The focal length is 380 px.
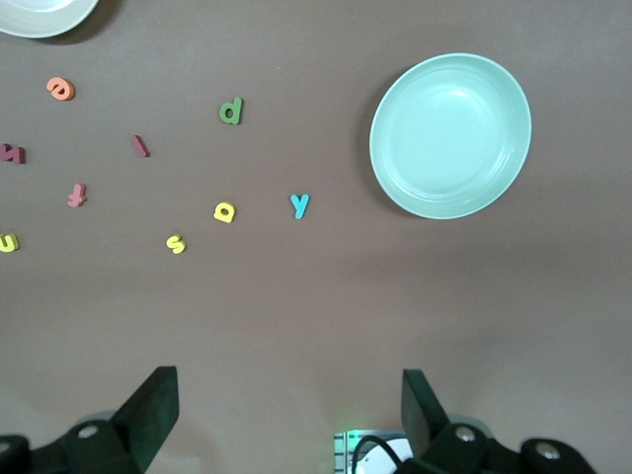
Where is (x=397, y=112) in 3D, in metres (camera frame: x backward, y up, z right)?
(-0.474, 0.157, 0.098)

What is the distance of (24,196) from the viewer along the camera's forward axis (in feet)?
1.682

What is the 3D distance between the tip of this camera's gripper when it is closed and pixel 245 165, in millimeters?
381

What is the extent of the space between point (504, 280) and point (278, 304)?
33.5 cm

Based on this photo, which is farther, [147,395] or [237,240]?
[237,240]

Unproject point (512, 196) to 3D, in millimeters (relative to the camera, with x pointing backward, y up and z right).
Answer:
(-518, 58, 264)

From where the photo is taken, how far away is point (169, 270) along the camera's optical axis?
1.808 feet

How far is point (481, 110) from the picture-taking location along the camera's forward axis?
0.476 metres

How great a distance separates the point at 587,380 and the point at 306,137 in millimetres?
598

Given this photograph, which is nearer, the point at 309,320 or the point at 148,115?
the point at 148,115

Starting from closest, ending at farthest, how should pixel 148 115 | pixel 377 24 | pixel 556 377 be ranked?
pixel 377 24 → pixel 148 115 → pixel 556 377

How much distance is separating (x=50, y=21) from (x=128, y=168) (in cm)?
17.8

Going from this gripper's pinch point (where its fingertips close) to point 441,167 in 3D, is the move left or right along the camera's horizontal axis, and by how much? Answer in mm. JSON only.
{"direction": "right", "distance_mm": 172}

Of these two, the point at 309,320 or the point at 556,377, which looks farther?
the point at 556,377

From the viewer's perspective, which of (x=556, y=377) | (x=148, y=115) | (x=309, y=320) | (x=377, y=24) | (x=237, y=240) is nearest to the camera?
(x=377, y=24)

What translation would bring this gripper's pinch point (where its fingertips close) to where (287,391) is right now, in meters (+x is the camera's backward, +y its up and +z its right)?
(-0.462, -0.191, -0.039)

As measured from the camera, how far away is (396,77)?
1.534ft

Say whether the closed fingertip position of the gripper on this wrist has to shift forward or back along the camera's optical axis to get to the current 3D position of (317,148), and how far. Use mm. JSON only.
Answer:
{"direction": "forward", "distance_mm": 331}

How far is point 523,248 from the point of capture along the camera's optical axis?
54.4cm

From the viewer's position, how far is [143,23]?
17.55 inches

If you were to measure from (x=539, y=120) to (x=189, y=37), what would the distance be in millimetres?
448

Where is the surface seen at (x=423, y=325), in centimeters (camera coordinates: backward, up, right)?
(-58.5, -13.3, 16.0)

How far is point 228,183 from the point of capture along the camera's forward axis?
1.670 feet

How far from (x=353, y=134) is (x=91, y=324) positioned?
0.481 m

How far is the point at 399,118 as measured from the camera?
18.78 inches

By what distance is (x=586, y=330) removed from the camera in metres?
0.590

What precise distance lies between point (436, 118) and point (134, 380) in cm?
60.4
